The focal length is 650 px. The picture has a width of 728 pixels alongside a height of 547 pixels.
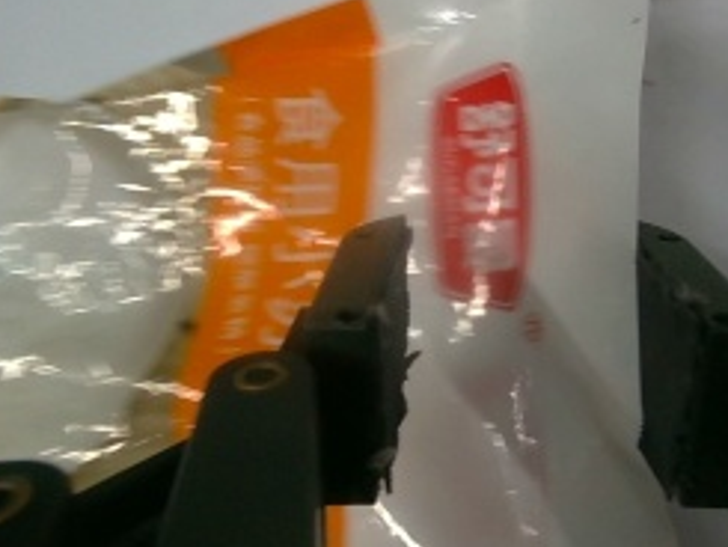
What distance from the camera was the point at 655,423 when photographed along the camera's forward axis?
81 mm

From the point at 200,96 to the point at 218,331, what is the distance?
51mm

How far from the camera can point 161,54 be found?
0.198 metres

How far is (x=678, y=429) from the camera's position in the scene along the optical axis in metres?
0.074

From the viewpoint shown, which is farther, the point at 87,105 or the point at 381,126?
the point at 87,105

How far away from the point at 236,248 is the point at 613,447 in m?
0.083

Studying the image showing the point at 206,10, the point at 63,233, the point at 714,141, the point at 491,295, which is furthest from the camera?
the point at 206,10

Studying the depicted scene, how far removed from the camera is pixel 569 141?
9.3 centimetres

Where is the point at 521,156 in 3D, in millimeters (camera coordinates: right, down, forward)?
(28, -21, 111)

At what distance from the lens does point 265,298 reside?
13.0 cm

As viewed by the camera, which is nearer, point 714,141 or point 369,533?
point 369,533

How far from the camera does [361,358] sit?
0.075 meters

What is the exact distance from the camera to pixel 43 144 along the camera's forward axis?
157 millimetres

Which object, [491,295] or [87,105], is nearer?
[491,295]

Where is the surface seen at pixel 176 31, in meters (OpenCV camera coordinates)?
(-0.055, -0.073, 0.198)

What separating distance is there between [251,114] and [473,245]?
0.061 metres

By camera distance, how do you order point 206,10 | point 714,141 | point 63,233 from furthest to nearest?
point 206,10, point 63,233, point 714,141

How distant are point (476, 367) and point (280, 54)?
0.081 metres

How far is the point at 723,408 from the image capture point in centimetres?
7.0

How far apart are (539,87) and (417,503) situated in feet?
0.235

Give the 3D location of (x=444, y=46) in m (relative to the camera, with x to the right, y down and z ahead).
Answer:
(0.017, -0.046, 0.129)

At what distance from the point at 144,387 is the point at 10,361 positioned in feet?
0.116

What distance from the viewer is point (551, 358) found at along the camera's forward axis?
88 mm
